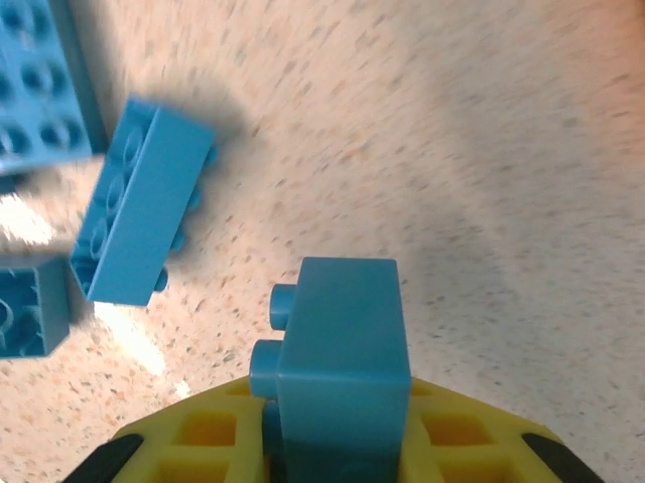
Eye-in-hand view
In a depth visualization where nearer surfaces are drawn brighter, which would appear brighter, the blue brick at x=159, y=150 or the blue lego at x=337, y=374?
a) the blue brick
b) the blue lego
b

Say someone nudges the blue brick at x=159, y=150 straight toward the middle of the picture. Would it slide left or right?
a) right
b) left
a

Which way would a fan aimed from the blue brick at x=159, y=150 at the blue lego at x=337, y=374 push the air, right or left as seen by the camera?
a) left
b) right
b

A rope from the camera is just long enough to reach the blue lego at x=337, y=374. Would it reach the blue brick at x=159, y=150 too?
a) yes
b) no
b

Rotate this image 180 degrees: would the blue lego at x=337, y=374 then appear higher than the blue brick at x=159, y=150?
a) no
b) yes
b

